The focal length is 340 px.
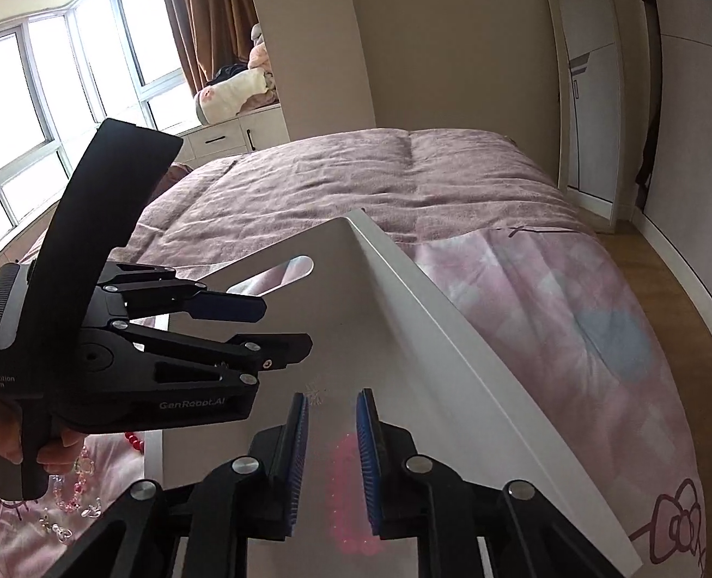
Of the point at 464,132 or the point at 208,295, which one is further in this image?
the point at 464,132

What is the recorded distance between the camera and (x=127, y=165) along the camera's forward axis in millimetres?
77

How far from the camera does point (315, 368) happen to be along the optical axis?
0.919 feet

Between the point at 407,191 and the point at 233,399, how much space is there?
1.491ft

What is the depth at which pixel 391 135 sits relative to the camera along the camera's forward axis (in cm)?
76.7

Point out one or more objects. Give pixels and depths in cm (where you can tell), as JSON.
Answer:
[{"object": "mauve blanket", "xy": [361, 182], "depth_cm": 55.1}, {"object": "brooch", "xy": [315, 392], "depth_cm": 26.1}, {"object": "pink cartoon-print sheet", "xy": [579, 345], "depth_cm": 21.0}, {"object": "red bead bracelet", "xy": [134, 439]}, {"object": "tray", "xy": [443, 334], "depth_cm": 15.7}]

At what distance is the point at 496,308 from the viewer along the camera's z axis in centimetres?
26.5

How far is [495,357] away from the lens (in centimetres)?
13.9

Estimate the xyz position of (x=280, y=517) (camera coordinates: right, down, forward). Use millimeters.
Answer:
(-16, 51, 61)

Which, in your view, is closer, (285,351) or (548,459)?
(548,459)

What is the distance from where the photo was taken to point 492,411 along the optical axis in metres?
0.129

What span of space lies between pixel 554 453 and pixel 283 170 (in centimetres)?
69.7

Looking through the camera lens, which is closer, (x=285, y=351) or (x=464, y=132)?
(x=285, y=351)

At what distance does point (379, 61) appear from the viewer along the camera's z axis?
3.760 ft

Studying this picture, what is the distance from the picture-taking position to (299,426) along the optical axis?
9.5 centimetres

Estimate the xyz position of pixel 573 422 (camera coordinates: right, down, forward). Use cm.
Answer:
(14.3, 8.2, 17.0)

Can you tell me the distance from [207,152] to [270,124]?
1.490ft

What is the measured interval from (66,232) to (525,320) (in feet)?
0.936
